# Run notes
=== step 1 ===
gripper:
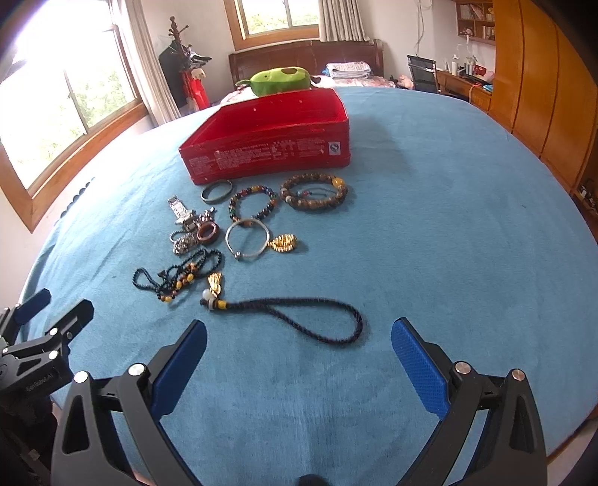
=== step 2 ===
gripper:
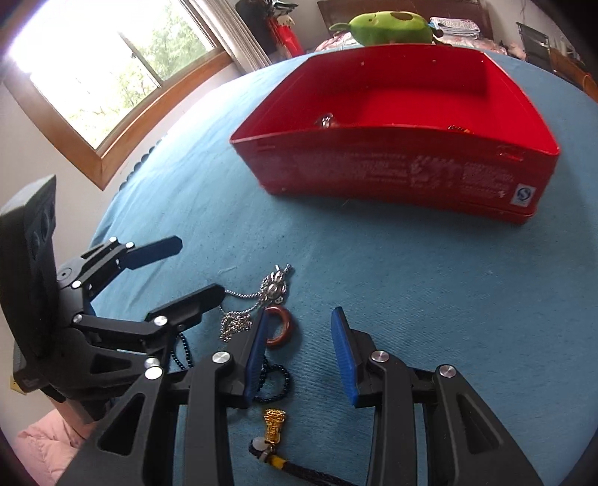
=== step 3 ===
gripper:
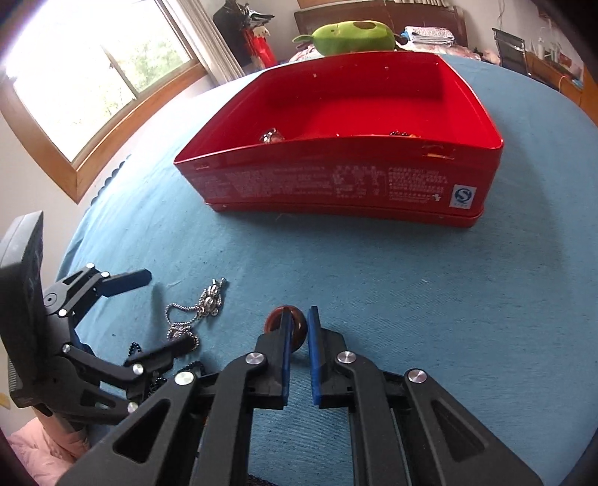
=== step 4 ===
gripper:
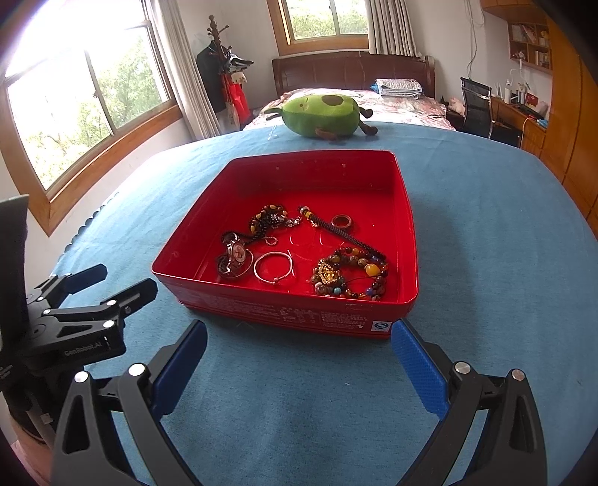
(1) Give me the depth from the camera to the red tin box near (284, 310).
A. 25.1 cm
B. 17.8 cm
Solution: B.
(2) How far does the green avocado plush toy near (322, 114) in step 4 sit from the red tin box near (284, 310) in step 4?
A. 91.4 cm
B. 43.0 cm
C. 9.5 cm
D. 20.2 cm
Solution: B.
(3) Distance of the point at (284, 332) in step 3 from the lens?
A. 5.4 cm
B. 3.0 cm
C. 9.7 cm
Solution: C.
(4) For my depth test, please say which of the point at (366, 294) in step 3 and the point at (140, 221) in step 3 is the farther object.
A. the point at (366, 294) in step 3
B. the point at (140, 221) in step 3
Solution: B.
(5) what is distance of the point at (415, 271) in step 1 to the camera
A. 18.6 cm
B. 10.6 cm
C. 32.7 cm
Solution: A.
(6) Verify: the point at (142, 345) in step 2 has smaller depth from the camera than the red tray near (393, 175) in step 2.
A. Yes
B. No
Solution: A.
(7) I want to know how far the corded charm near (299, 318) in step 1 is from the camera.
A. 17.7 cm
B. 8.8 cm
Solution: A.
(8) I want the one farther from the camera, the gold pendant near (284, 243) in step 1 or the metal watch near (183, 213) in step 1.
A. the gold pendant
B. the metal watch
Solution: B.
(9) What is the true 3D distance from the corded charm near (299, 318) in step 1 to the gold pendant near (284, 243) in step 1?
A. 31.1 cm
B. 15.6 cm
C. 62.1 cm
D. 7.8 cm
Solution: D.
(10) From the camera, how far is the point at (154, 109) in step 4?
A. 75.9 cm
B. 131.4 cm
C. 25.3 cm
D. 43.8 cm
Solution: B.
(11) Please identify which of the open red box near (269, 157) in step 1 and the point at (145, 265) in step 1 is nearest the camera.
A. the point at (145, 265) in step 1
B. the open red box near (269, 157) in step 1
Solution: A.
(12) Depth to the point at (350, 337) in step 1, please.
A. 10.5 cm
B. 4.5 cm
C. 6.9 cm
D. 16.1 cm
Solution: D.
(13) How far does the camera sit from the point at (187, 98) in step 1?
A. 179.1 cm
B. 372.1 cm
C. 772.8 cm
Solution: A.
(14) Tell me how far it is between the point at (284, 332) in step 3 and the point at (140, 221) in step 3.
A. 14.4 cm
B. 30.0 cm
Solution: B.
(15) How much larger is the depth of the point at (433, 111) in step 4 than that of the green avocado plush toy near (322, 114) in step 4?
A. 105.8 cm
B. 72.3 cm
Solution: A.
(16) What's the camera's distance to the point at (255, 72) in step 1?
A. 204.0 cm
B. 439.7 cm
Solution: A.
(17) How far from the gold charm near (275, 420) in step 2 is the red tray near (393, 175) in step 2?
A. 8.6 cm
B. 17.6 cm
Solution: B.
